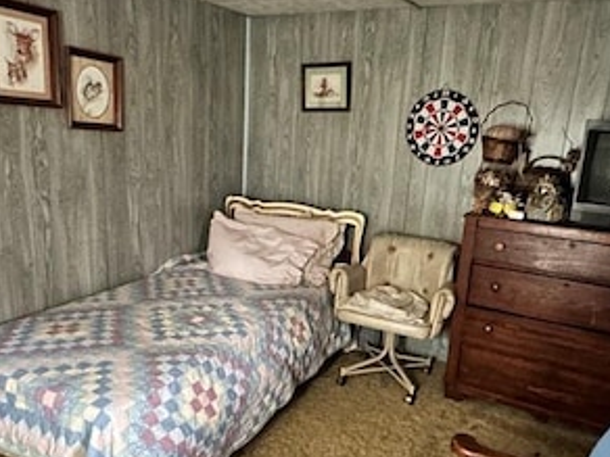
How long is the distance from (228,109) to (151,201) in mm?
931

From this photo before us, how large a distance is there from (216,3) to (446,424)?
9.53 ft

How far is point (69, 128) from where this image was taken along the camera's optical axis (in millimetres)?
2693

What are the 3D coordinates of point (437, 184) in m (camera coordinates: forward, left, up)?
(3.29, -0.85, 0.26)

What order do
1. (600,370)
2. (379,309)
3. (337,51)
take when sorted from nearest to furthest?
(600,370), (379,309), (337,51)

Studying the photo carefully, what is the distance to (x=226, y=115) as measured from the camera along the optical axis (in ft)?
12.2

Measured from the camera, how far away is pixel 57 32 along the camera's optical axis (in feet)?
8.48

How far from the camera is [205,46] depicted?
3.45 metres

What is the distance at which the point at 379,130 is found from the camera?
342cm

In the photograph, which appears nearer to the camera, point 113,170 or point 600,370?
point 600,370

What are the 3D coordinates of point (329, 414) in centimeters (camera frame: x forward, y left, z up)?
(270, -13, -102)

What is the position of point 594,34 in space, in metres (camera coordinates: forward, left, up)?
(2.87, -1.58, 1.04)

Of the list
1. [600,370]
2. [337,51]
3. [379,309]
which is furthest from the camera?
[337,51]

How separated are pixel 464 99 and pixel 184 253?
2.07 m

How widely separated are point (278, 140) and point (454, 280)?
1.61 m

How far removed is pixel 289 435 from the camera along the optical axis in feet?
8.15

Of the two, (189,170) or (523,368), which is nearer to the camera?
(523,368)

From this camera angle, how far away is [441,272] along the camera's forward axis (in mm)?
3133

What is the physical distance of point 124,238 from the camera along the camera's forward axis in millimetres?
3073

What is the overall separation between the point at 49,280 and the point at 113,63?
3.98ft

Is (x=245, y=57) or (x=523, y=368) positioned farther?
(x=245, y=57)

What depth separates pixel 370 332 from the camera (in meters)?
3.60

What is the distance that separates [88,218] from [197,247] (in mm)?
922
